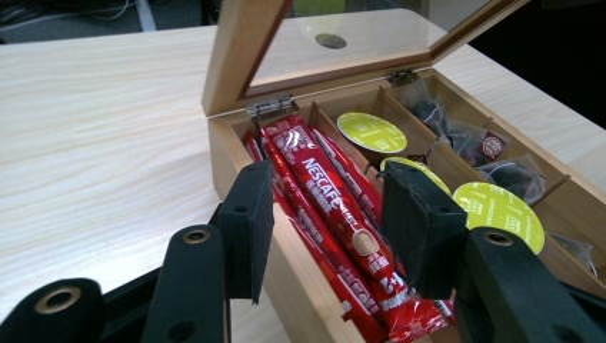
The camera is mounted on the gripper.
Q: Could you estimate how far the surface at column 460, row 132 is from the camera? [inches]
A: About 10.6 in.
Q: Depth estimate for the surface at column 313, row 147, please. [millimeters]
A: 200 mm.
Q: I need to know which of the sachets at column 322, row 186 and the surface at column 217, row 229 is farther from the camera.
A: The more distant is the sachets at column 322, row 186.
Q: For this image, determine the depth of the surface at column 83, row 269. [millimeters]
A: I'd say 206 mm.
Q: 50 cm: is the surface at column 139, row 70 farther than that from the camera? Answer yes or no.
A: no
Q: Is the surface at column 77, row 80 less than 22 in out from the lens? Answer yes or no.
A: yes
